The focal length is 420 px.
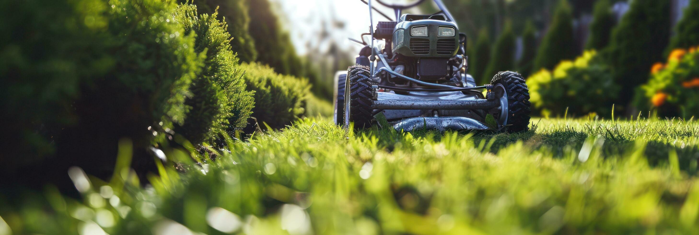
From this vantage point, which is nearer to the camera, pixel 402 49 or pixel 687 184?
pixel 687 184

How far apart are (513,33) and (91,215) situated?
1543 centimetres

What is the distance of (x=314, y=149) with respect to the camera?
2.14m

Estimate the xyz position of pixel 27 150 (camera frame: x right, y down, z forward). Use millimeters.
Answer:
(-1183, 121, 1546)

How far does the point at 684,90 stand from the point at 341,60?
2141 centimetres

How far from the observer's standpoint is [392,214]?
111 centimetres

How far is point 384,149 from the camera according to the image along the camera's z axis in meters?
2.22

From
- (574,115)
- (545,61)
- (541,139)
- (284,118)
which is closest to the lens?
(541,139)

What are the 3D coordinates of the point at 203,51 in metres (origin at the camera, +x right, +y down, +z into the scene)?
(-0.81, -0.36, 2.33)

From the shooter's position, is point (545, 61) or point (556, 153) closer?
point (556, 153)

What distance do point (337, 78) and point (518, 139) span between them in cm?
320

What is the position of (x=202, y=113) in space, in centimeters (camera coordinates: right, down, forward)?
(-90, -2, 259)

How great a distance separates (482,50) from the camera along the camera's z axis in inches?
615

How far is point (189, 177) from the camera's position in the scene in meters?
1.81

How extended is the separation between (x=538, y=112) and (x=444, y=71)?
6503 millimetres

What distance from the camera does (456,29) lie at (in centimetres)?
395

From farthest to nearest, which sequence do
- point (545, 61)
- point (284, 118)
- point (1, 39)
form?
point (545, 61)
point (284, 118)
point (1, 39)

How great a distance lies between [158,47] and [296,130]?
5.48 ft

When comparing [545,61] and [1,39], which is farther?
[545,61]

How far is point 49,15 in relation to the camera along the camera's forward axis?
145 centimetres

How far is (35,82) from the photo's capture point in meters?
1.43

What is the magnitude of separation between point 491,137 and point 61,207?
2.62m

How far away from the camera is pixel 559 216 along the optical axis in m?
1.13
